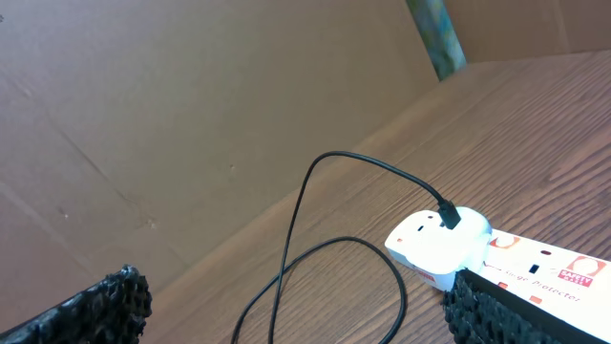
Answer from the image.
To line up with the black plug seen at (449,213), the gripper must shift right.
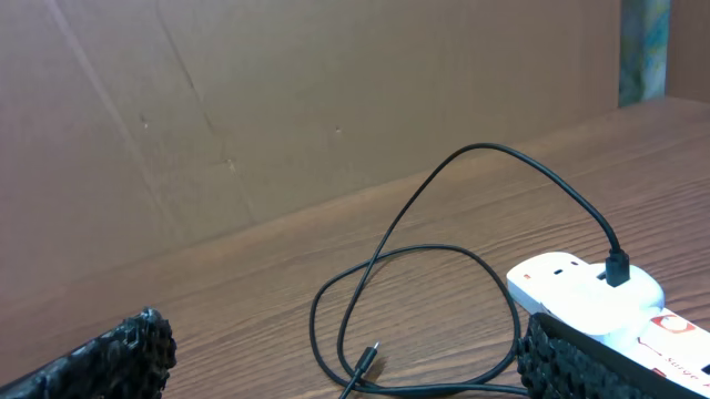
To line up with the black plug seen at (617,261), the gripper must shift right.
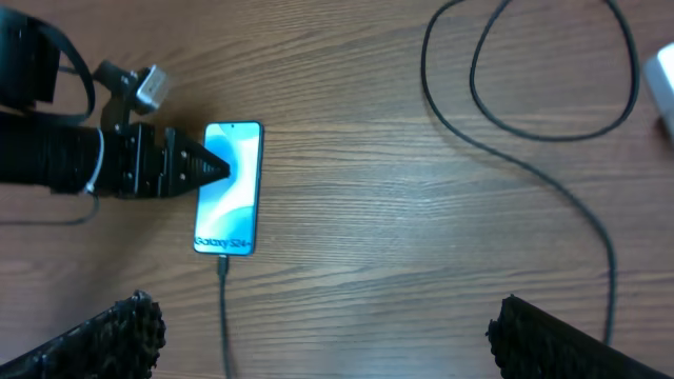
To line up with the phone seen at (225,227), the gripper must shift left.
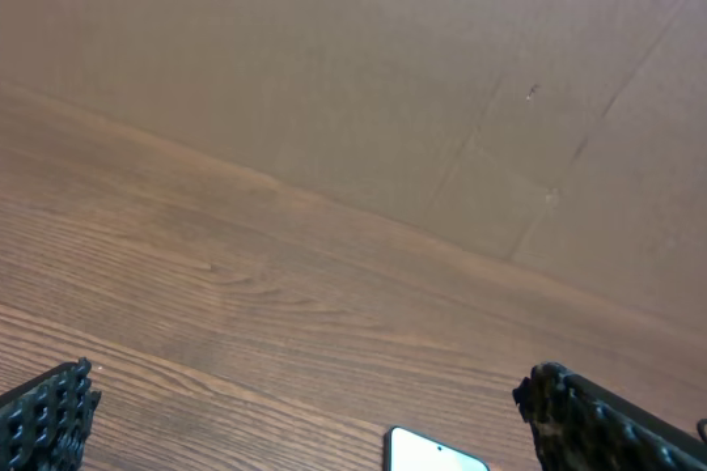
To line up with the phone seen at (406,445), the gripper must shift right.
